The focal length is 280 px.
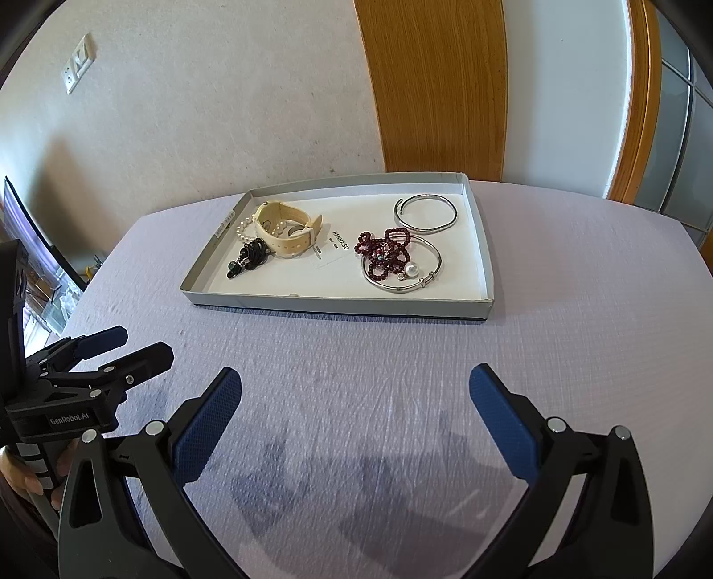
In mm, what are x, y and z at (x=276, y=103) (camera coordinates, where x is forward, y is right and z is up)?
(306, -107, 260)

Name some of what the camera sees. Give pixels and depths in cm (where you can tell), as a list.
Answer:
- cream watch (285, 227): 32.4 cm
- wall socket (80, 63)
- pearl bracelet (241, 229)
- dark red bead string (386, 256)
- green stone (250, 258): 27.7 cm
- shallow grey tray (339, 305): 21.3 cm

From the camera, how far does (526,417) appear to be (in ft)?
0.218

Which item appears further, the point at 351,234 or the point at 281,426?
the point at 351,234

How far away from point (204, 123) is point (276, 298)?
1.151ft

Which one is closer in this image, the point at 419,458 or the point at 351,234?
the point at 419,458

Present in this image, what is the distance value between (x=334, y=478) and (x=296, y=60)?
16.89 inches

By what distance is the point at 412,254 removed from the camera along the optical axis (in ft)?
0.844

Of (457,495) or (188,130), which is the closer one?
(457,495)

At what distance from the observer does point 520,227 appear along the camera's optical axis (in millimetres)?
256

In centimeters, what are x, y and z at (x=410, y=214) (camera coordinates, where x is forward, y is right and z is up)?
(29.4, 6.2, 8.5)

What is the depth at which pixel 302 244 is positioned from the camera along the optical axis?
0.276m

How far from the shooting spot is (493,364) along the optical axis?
0.579ft

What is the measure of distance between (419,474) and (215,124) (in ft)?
1.642

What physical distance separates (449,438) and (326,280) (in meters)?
0.171

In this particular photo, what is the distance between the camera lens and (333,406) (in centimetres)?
18.1

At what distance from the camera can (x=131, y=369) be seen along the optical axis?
10.8cm

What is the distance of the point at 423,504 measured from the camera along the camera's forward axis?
5.02 inches
